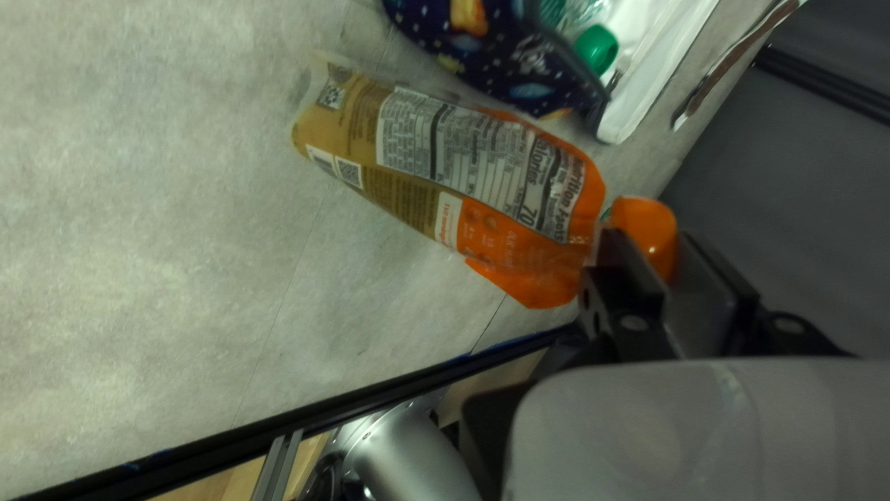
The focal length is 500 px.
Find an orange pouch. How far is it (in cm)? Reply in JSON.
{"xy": [489, 185], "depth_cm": 16.9}
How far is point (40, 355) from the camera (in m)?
0.23
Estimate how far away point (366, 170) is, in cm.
19.7
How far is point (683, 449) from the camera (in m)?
0.07
